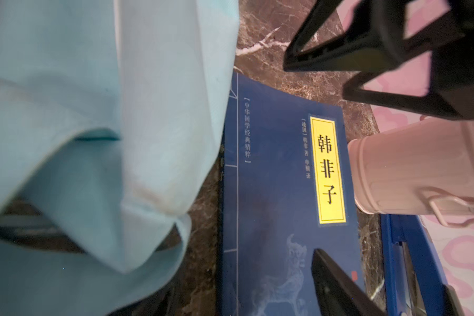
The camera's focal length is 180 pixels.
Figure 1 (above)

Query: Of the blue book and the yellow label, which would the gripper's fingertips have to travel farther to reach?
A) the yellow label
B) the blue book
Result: A) the yellow label
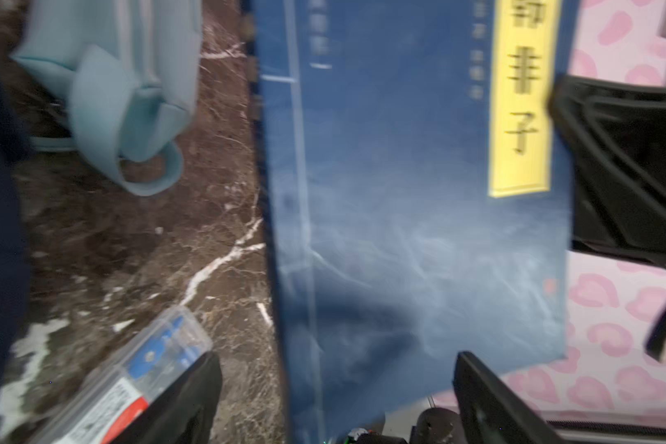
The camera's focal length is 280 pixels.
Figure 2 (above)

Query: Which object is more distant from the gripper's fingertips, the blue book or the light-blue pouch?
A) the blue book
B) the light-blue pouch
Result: B) the light-blue pouch
